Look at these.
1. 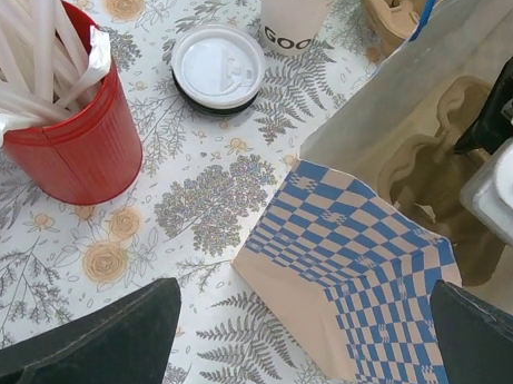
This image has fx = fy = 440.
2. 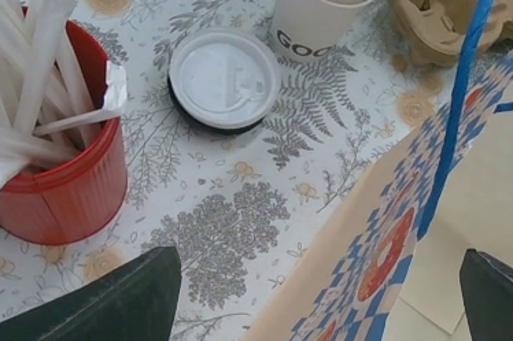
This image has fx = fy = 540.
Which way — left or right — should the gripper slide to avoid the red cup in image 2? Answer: Right.
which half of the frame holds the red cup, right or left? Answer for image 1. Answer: Left.
